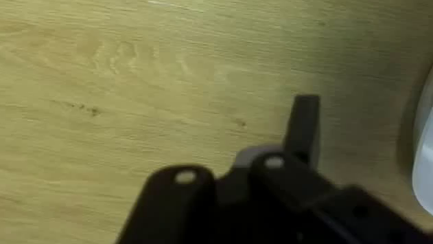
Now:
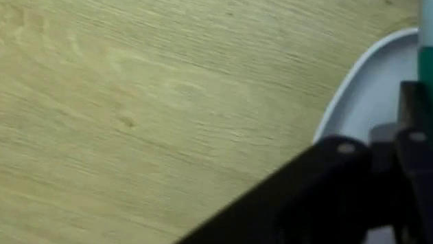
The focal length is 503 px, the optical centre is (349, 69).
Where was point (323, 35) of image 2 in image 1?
[405, 31]
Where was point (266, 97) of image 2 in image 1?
[358, 87]
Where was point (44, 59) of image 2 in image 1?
[158, 81]
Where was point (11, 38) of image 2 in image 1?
[125, 68]
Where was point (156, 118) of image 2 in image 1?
[263, 116]
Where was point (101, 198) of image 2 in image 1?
hidden
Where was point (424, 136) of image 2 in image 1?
on the gripper
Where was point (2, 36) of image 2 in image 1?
[117, 67]
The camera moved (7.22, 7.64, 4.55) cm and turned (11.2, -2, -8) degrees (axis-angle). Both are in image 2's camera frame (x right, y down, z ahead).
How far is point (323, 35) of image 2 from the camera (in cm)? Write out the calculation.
In image 1: (405, 31)
Lens distortion: small
Without the rotation = (405, 31) rotated by (-11.2, 2, 8) degrees = (421, 139)
Shift in y = 139 − 35 = 104 px
Pixels from centre = 139 − 69 = 70 px
Depth = (focal length × move down − pixels from centre × move ahead) ÷ shift = (503 × 7.64 − 70 × 4.55) ÷ 104 = (3842.92 − 318.5) ÷ 104 = 3524.42 ÷ 104 = 33.9 cm
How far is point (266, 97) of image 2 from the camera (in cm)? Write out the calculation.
In image 1: (358, 87)
Lens distortion: small
Without the rotation = (358, 87) rotated by (-11.2, 2, 8) degrees = (366, 190)
Shift in x = 366 − 266 = 100 px
Pixels from centre = 366 − 349 = 17 px
Depth = (focal length × move right − pixels from centre × move ahead) ÷ shift = (503 × 7.22 − 17 × 4.55) ÷ 100 = (3631.66 − 77.35) ÷ 100 = 3554.31 ÷ 100 = 35.5 cm
